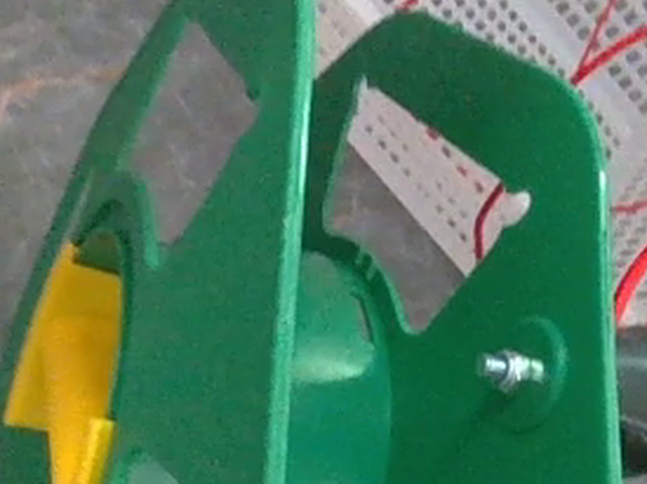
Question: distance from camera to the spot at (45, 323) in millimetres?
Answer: ~279 mm

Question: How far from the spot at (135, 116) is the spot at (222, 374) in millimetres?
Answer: ~133 mm

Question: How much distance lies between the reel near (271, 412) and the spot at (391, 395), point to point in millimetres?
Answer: ~90 mm

